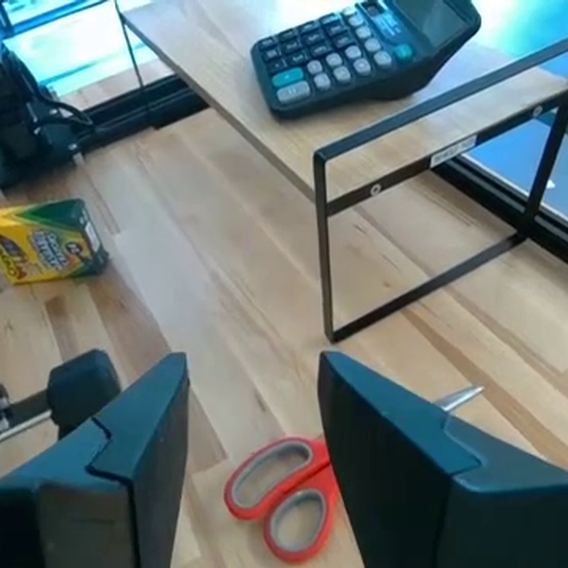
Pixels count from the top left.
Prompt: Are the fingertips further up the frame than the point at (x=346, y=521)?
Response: yes

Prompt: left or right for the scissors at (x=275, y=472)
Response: right

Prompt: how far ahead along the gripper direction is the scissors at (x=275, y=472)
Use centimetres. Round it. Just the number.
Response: 19

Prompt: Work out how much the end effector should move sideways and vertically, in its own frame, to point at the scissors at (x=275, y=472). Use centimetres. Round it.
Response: 3 right; 19 down

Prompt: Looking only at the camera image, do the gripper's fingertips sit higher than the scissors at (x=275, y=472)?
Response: yes

